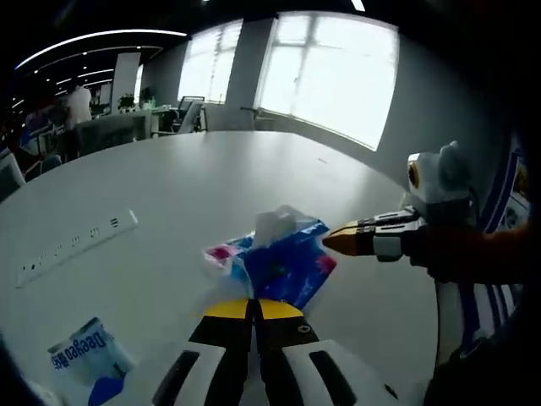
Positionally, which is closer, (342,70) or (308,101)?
(342,70)

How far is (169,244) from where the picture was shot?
0.242m

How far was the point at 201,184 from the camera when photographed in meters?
0.391

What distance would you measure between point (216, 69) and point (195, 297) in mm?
3691

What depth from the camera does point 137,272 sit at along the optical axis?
0.621 feet

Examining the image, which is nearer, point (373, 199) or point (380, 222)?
point (380, 222)

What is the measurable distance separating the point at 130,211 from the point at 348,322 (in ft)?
1.324

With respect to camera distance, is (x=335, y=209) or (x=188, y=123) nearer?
(x=335, y=209)

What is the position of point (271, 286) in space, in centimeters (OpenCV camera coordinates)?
(0.7, 5.5, 13.0)

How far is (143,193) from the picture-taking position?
1.081ft

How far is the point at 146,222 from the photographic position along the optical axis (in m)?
0.266

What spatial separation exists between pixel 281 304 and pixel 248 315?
2.1cm

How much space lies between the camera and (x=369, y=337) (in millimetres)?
163

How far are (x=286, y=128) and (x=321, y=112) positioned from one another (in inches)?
20.97

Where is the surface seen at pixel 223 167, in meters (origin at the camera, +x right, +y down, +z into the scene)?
(-0.107, -0.131, 0.481)

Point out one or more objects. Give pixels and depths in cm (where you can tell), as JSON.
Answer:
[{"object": "blue tissue pack", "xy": [283, 266], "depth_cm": 14.1}, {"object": "white power strip", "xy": [74, 247]}]

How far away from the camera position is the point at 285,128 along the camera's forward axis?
2.221 meters

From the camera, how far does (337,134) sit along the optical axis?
70.55 inches
